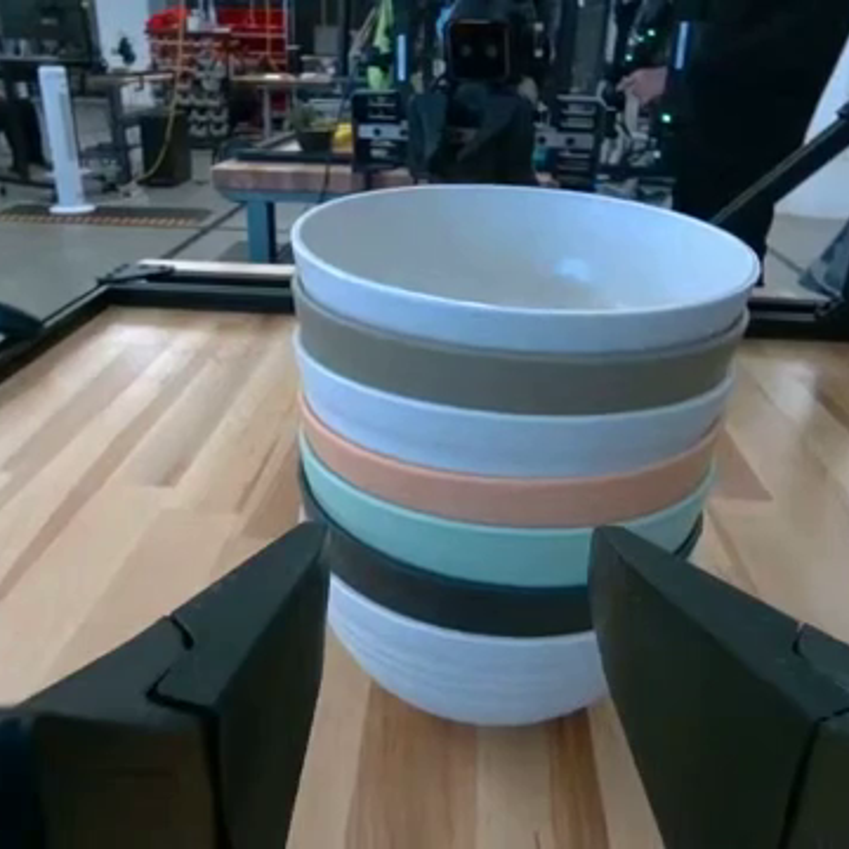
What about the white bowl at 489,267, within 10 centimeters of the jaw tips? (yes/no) No
